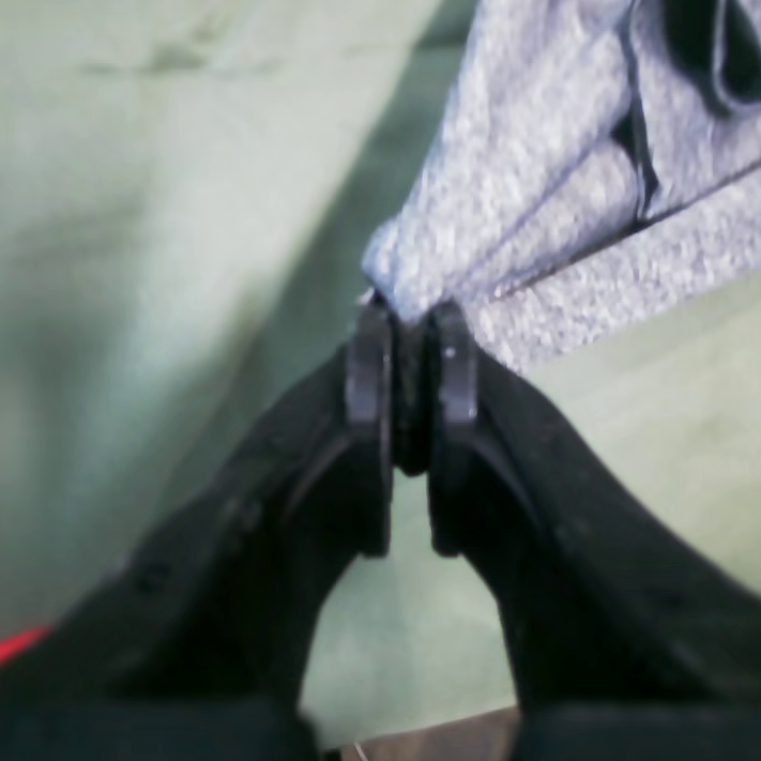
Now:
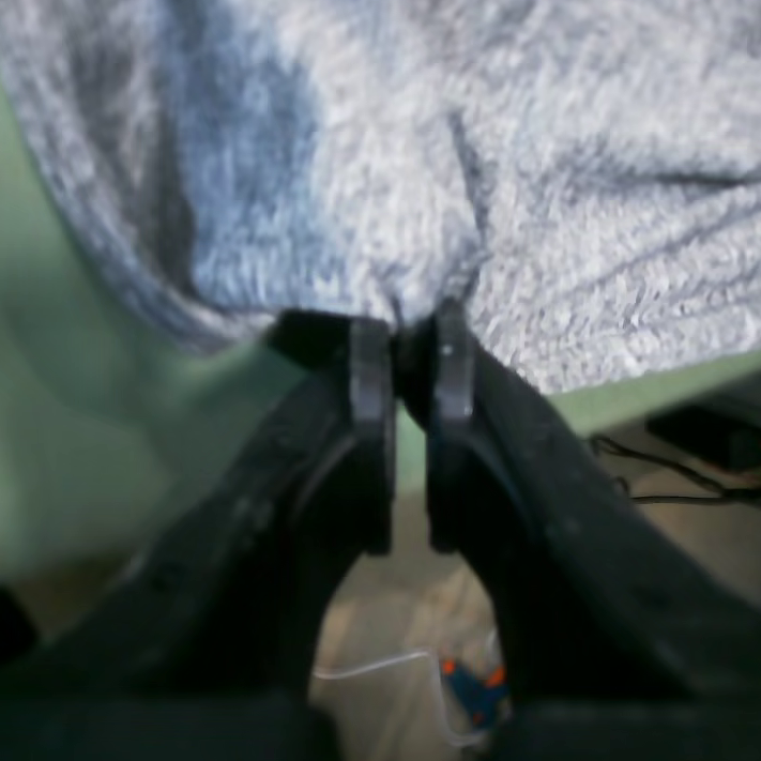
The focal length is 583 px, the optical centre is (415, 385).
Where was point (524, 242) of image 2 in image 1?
hidden
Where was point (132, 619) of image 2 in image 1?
on the gripper
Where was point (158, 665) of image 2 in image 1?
on the gripper
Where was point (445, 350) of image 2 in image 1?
on the gripper
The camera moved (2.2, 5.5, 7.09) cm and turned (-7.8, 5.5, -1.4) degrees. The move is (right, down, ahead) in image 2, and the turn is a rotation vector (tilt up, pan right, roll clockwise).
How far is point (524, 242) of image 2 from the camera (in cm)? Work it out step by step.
Same point in image 1: hidden, so can't triangulate
Depth by eye ≈ 13.8 cm
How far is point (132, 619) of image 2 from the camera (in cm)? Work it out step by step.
Same point in image 1: it moves with the camera, so can't triangulate
Depth by eye ≈ 5.7 cm
